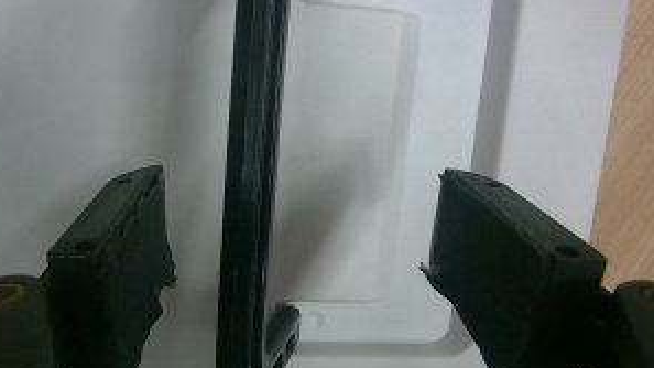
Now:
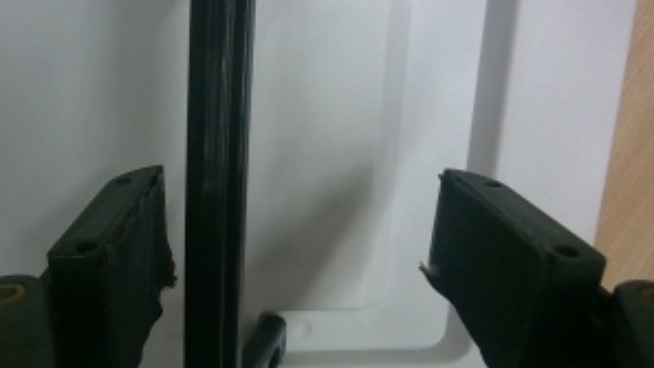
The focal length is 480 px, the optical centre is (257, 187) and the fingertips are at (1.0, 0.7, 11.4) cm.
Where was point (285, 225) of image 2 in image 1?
[300, 221]
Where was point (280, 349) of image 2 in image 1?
[295, 337]
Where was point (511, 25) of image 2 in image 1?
[512, 42]
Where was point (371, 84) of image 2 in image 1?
[382, 92]
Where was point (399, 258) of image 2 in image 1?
[404, 255]
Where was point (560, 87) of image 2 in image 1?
[557, 99]
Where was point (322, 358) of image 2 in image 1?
[332, 348]
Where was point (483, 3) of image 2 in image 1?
[487, 21]
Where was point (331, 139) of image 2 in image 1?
[344, 142]
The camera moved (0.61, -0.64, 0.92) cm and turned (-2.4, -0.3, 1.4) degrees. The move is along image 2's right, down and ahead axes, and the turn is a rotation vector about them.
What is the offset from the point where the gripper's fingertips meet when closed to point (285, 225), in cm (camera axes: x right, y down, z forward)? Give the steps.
In image 1: (300, 221)
Lens distortion: small
Without the rotation = (300, 221) rotated by (2.4, 0.3, -1.4) degrees = (303, 200)
Shift in y = 200 − 225 = -25 px
Pixels from centre = 200 − 187 = 13 px
Depth = (focal length × move down − pixels from centre × move ahead) / shift = (480 × (-0.64) − 13 × 0.92) / (-25) = (-307.2 − 11.96) / (-25) = -319.16 / (-25) = 12.8 cm
Right of the camera = (x − centre x) × depth / focal length = (285 − 257) × 12.8 / 480 = 0.7 cm
Down from the camera = (y − centre y) × depth / focal length = (225 − 187) × 12.8 / 480 = 1.0 cm
From the fingertips = (right, down, depth) − fingertips = (0.7, 1.0, 12.8) − (1.0, 0.7, 11.4) = (-0.3, 0.3, 1.4) cm
Between the fingers? maybe
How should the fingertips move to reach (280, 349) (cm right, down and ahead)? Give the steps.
In image 1: (295, 337)
Lens distortion: small
Without the rotation = (295, 337) rotated by (2.4, 0.3, -1.4) degrees = (300, 314)
Shift in y = 314 − 349 = -35 px
Pixels from centre = 314 − 187 = 127 px
Depth = (focal length × move down − pixels from centre × move ahead) / shift = (480 × (-0.64) − 127 × 0.92) / (-35) = (-307.2 − 116.84) / (-35) = -424.04 / (-35) = 12.1 cm
Right of the camera = (x − centre x) × depth / focal length = (280 − 257) × 12.1 / 480 = 0.6 cm
Down from the camera = (y − centre y) × depth / focal length = (349 − 187) × 12.1 / 480 = 4.1 cm
From the fingertips = (right, down, depth) − fingertips = (0.6, 4.1, 12.1) − (1.0, 0.7, 11.4) = (-0.4, 3.4, 0.7) cm
Between the fingers? no
